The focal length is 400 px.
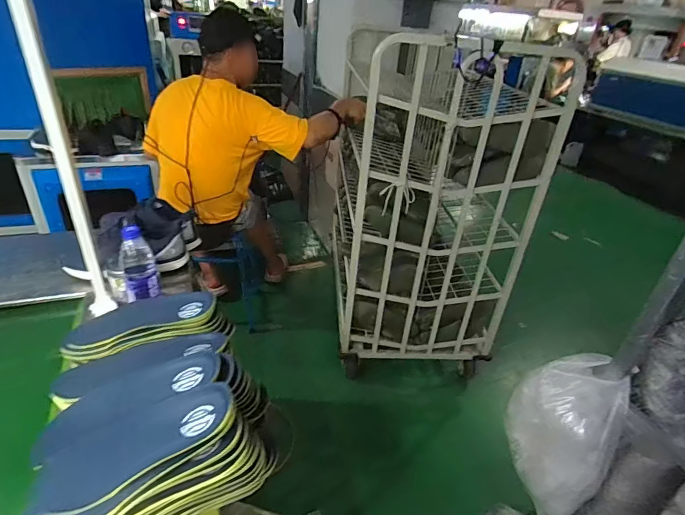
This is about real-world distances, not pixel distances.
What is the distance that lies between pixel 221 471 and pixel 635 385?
0.982 meters

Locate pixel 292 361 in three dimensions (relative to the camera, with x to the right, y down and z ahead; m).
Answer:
(-0.215, 0.446, 1.734)

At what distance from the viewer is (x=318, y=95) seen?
93.01 inches

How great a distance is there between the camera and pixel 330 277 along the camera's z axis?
210.4 centimetres

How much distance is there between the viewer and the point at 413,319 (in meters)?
1.566

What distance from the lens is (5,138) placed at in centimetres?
206.4

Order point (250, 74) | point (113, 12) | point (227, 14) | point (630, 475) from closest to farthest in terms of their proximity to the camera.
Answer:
point (630, 475) → point (227, 14) → point (250, 74) → point (113, 12)

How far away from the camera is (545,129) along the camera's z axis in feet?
3.741

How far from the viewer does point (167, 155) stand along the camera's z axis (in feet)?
4.764

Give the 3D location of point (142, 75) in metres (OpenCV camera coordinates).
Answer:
(-1.080, -0.982, 2.177)

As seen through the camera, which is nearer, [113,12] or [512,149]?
[512,149]

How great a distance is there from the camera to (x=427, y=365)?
1.698 metres

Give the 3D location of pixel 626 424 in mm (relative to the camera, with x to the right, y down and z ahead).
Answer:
(690, 406, 980)

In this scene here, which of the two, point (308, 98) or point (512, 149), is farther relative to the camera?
point (308, 98)

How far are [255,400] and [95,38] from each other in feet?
7.503

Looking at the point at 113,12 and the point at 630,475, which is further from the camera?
the point at 113,12

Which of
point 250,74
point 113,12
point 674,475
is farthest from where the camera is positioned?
point 113,12

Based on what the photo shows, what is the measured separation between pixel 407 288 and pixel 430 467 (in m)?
0.623

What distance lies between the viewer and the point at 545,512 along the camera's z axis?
1090 mm

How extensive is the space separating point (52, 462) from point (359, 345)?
1.181 meters

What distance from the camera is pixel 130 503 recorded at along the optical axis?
0.457 meters

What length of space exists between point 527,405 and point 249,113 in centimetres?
121.6
